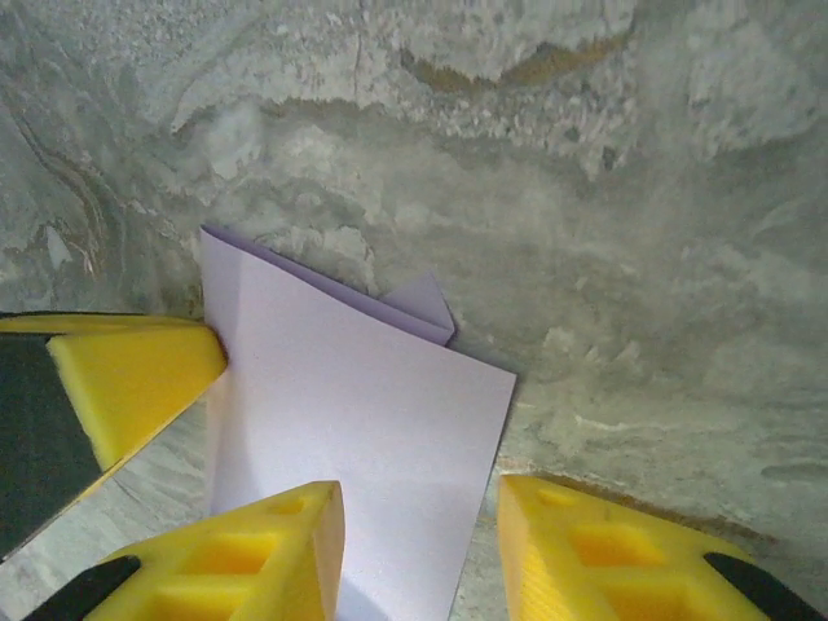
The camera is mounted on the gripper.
Measure the sideways offset of the paper seen at (343, 395) from the jaws. No need to be exact.
Answer: For the paper seen at (343, 395): 19mm to the left.
Approach-axis distance from fingertips to the paper seen at (343, 395), please. No need to be exact.
Answer: 35mm ahead.
